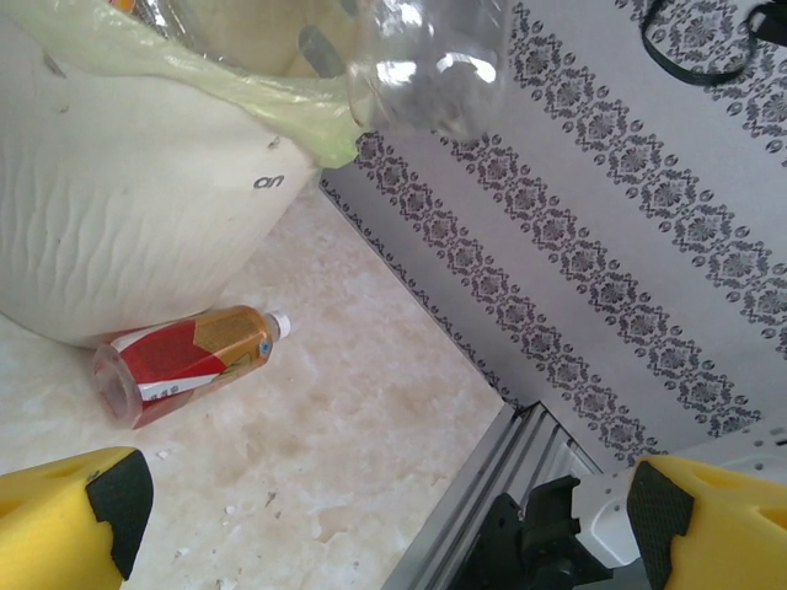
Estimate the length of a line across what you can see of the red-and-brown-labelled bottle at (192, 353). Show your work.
Actual span ≈ 6.6 cm
Edge pixels: (176, 320), (211, 390)
Span in the image = √((211 - 176)² + (390 - 320)²) = 78 px
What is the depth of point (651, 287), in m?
0.641
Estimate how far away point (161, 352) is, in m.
0.384
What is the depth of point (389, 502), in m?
0.503
